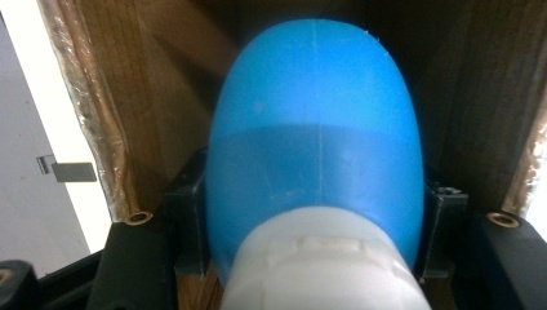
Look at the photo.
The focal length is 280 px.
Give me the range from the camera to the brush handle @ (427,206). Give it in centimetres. The camera can't see the brush handle from here.
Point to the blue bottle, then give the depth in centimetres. (316,136), 7 centimetres
